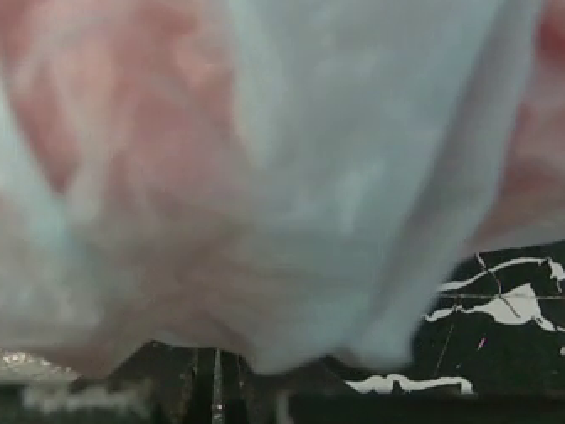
Q1. how about the point at (471, 320), is it farther than 50 cm from the camera
True or false?
A1. False.

Q2. In three-dimensional space, how far apart are the point at (517, 285) and the point at (501, 263) (centimetres)?
A2. Approximately 0.9 cm.

Q3. Along the viewing direction, how far away is the point at (515, 355) (centimetres)?
A3. I'd estimate 24.7 cm.

Q4. How far away does the point at (490, 387) sit from the point where this was shot (centimetres)?
A4. The camera is 24.6 cm from the point at (490, 387).

Q5. is the camera less than 10 cm away from the point at (501, 263)
True or false?
A5. False.

Q6. Find the depth of the point at (564, 330). (in centimetres)
A6. It's 24.8 cm away.

